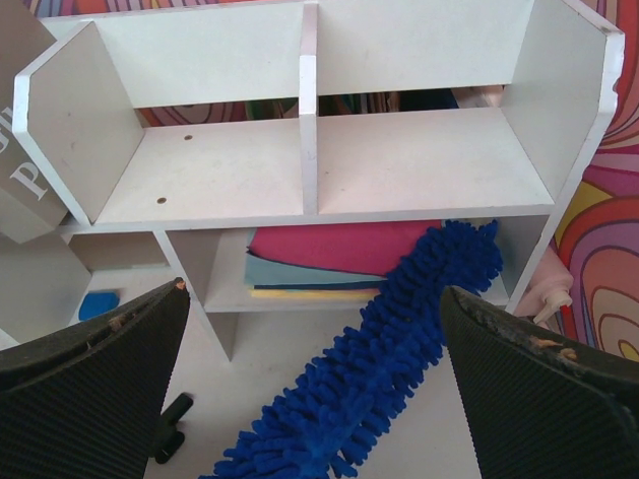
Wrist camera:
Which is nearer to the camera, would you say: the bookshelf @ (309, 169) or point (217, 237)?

the bookshelf @ (309, 169)

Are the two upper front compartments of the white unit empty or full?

Empty

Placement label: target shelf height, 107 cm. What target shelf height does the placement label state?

107 cm

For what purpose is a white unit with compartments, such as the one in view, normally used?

It is normally used for storing and organising items.

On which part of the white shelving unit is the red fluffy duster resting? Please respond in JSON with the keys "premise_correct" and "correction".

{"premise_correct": false, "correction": "The fluffy duster is blue, not red; its upper end rests on the lower shelf."}

